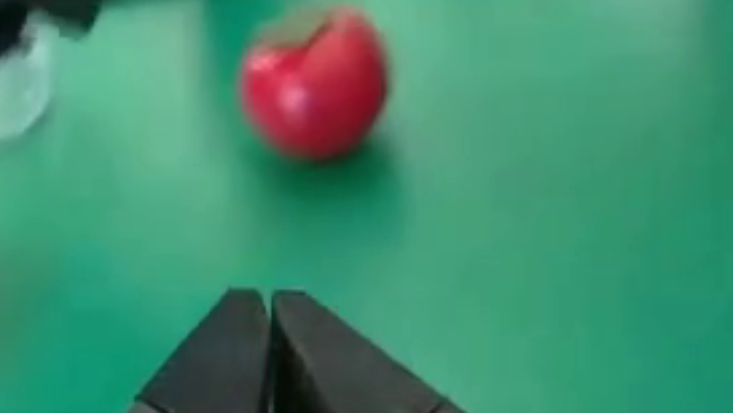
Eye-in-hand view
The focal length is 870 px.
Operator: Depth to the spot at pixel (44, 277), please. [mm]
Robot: 370 mm.
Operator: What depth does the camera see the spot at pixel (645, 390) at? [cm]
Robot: 30.2 cm.
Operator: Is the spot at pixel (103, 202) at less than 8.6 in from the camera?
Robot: No.
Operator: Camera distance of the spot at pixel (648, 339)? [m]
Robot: 0.317 m.
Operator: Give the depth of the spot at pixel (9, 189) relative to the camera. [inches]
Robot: 16.6 in.
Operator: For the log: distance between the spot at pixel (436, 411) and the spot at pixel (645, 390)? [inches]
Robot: 9.6 in.
